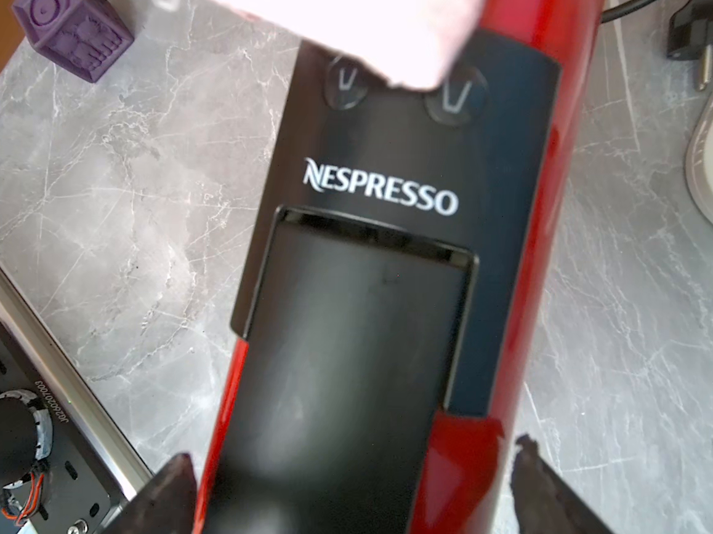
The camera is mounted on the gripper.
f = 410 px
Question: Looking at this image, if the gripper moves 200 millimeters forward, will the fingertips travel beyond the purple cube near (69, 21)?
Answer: nope

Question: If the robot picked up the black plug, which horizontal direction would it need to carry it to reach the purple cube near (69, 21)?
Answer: left

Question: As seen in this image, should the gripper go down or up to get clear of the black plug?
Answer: down

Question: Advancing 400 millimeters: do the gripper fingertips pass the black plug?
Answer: yep

